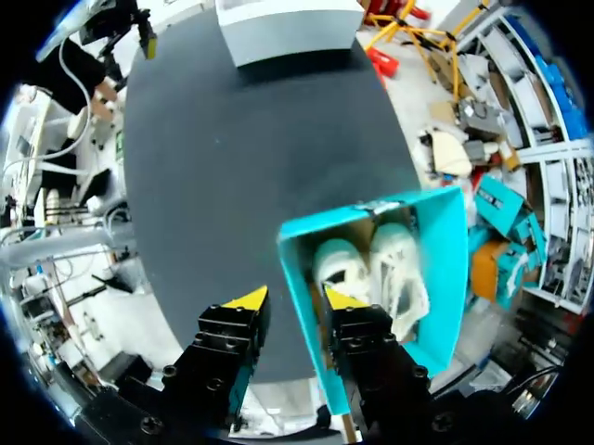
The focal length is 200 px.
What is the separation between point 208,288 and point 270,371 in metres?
0.274

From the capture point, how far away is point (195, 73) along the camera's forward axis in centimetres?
34.0

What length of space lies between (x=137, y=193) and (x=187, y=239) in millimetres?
186

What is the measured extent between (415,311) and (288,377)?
0.364 m

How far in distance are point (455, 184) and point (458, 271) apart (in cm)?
112.4

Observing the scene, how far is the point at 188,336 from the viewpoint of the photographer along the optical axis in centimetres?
38.7

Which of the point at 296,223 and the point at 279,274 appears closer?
the point at 296,223

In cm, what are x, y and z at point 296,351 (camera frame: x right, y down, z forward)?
(-0.1, 31.2, 39.2)

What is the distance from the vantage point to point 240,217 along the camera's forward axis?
369 mm

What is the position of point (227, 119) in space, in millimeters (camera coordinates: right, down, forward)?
(-144, -211, 354)

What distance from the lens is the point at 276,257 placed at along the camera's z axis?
37.7cm

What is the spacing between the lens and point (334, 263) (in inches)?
12.47

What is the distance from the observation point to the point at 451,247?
0.861ft

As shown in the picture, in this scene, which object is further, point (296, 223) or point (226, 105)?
point (226, 105)

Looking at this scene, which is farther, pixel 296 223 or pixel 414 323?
pixel 414 323

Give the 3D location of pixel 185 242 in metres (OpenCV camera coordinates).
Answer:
(-0.237, 0.047, 0.370)

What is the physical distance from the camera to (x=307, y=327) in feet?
0.787

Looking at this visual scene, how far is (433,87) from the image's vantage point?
1086mm

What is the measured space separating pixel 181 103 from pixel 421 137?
1.333 meters

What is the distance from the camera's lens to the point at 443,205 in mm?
270

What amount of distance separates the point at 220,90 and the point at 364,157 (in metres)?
0.349
